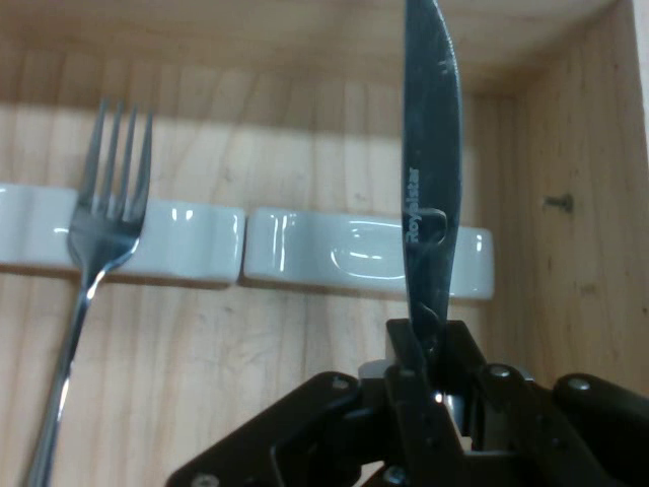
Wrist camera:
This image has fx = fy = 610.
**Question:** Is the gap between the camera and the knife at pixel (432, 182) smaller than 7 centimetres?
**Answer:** No

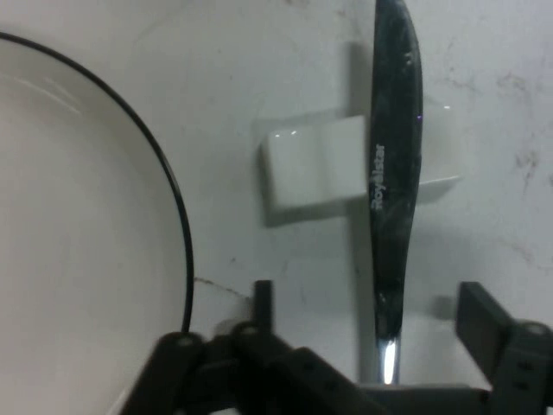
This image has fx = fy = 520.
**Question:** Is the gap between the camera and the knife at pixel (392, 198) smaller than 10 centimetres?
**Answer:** No

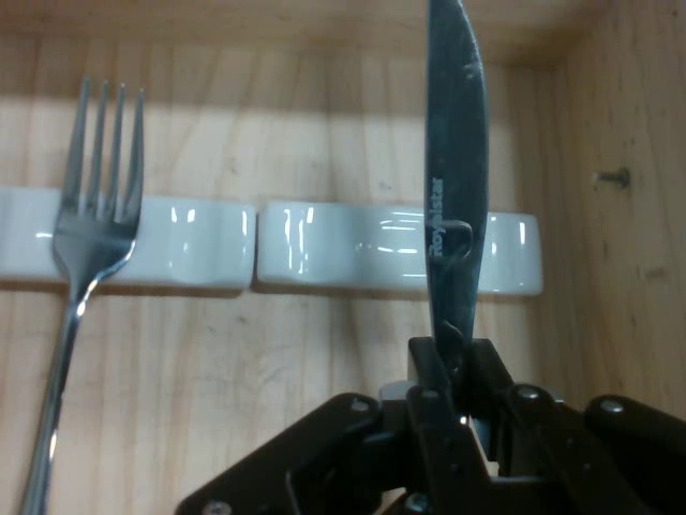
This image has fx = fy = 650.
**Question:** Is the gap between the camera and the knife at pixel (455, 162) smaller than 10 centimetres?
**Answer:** No

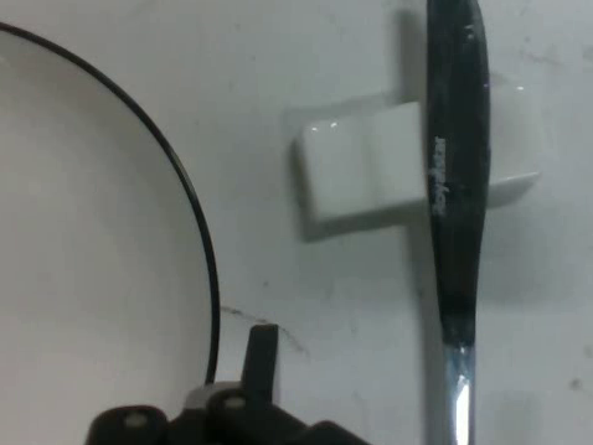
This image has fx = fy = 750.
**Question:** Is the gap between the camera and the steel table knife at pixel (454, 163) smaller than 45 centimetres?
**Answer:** Yes

